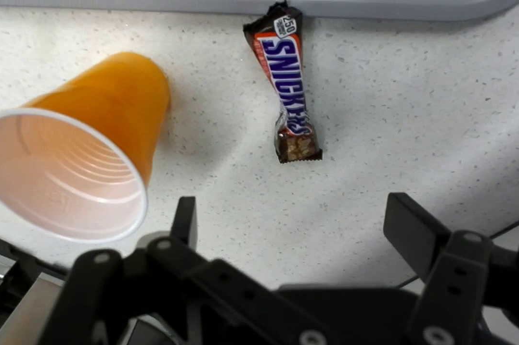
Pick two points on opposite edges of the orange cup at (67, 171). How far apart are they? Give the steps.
Physical span ≈ 10.3 cm
Edge pixels: (3, 203), (162, 124)
Span in the image = √((162 − 3)² + (203 − 124)²) = 178 px
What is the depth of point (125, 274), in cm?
10.7
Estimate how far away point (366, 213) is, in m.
0.327
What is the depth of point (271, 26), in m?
0.203
